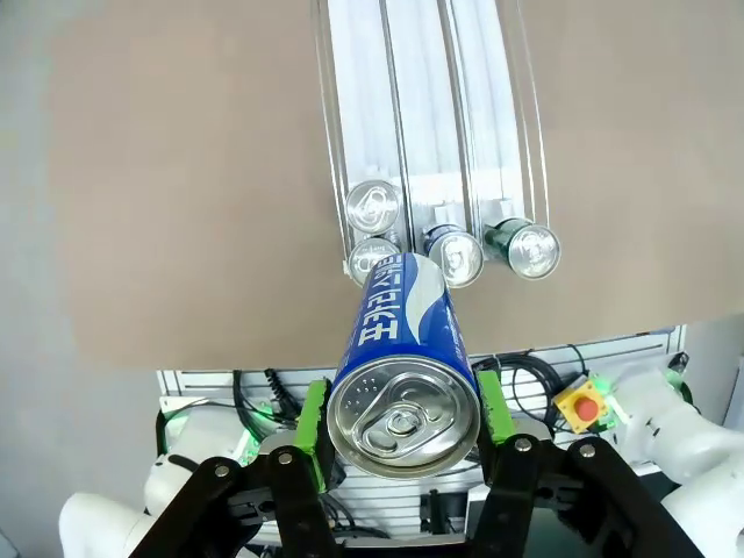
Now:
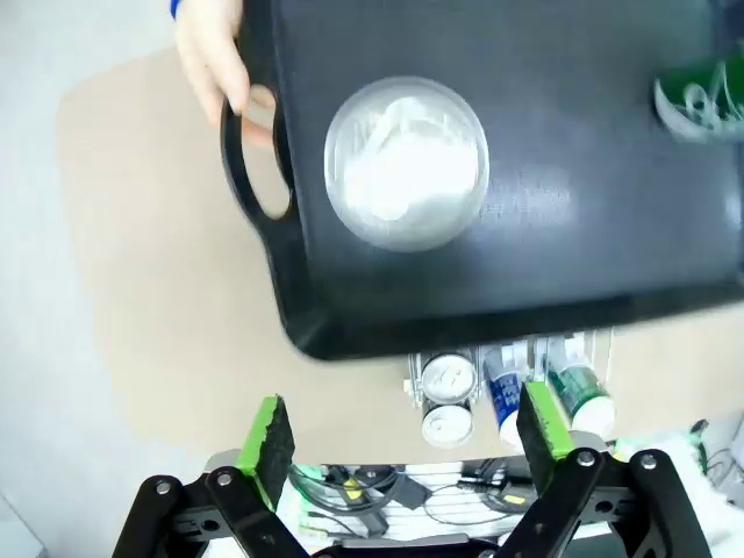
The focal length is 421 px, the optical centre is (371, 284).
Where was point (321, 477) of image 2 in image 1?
[271, 412]
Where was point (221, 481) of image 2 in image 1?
on the gripper
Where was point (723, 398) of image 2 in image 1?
[695, 301]
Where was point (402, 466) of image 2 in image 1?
hidden
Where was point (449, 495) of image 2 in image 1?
hidden
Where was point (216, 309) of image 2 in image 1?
[168, 200]
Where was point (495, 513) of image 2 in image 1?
[464, 460]
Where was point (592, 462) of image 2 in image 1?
on the gripper
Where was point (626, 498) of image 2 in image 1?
on the gripper
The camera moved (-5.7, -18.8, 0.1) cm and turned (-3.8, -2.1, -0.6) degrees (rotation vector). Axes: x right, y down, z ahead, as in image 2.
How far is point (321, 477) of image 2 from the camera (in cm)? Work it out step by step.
Same point in image 1: (271, 412)
Lens distortion: too large to triangulate
Estimated depth ≈ 76.3 cm
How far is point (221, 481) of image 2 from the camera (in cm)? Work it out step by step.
Same point in image 1: it moves with the camera, so can't triangulate
Estimated depth ≈ 9.5 cm
